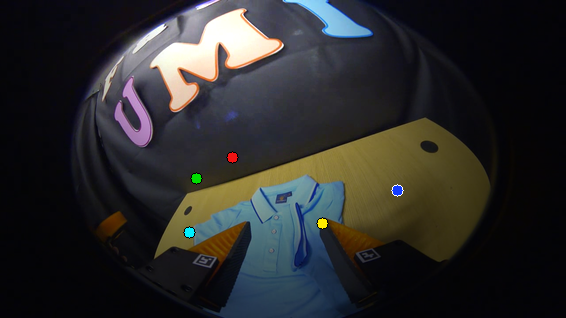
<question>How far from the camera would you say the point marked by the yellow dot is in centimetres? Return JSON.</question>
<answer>{"value_cm": 13.2}</answer>
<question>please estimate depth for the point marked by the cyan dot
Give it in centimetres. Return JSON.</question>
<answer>{"value_cm": 30.7}</answer>
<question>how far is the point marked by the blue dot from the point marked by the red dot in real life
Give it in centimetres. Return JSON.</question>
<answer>{"value_cm": 42.9}</answer>
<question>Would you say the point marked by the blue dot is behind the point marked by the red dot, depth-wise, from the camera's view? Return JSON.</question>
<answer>{"value": false}</answer>
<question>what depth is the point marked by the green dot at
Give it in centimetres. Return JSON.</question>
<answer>{"value_cm": 47.2}</answer>
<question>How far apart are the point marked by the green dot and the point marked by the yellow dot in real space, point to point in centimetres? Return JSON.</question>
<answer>{"value_cm": 50.5}</answer>
